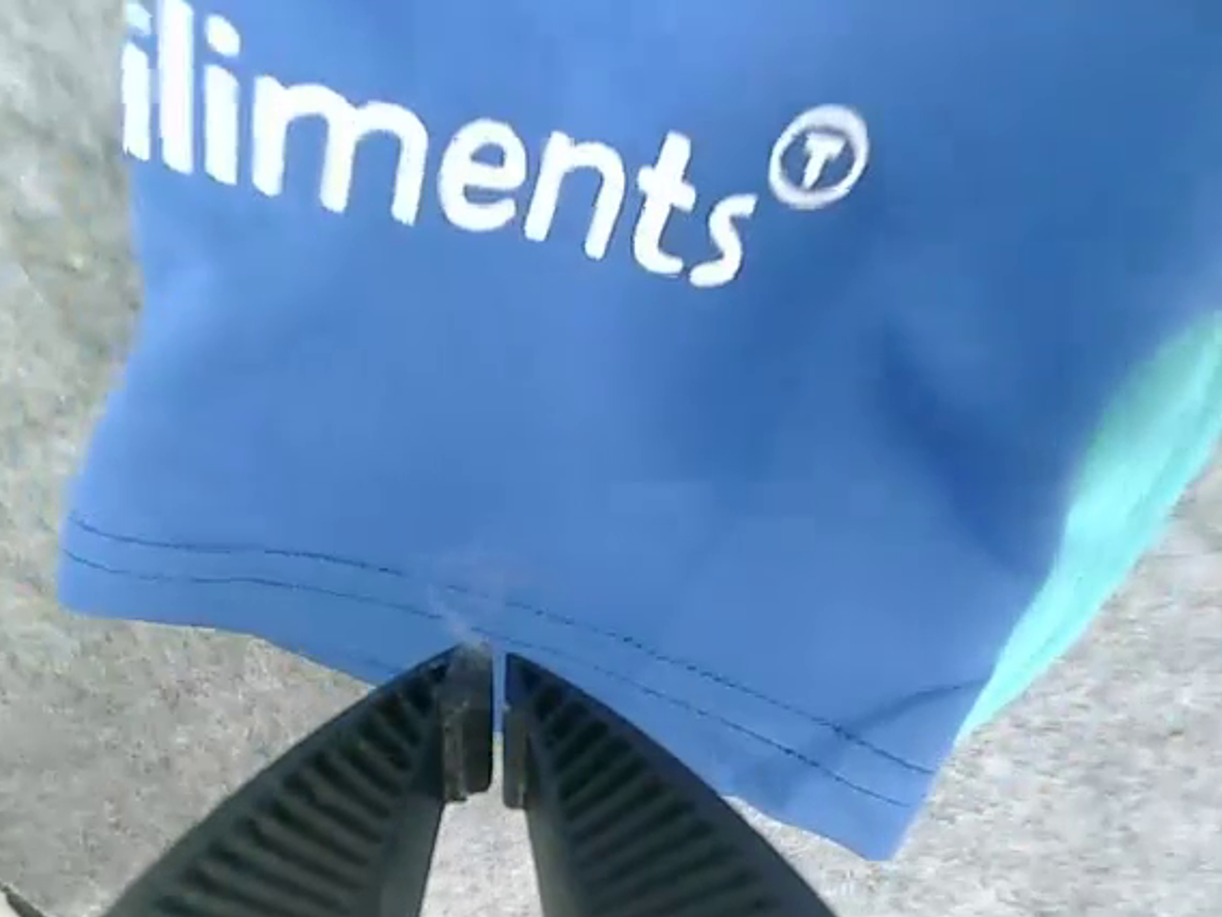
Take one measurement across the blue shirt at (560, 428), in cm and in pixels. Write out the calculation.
True size ≈ 14.2 cm
Endpoints: (97, 428), (1093, 428)
Size in the image = 1093 - 97 = 996 px
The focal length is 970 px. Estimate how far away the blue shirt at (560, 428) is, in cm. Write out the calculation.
Distance = focal length × true size / size in the image = 970 × 14.2 / 996 = 13.8 cm
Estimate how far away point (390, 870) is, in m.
0.095
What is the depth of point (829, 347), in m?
0.133
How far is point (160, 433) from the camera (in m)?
0.144
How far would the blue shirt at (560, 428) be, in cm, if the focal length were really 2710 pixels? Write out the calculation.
Distance = focal length × true size / size in the image = 2710 × 14.2 / 996 = 38.6 cm
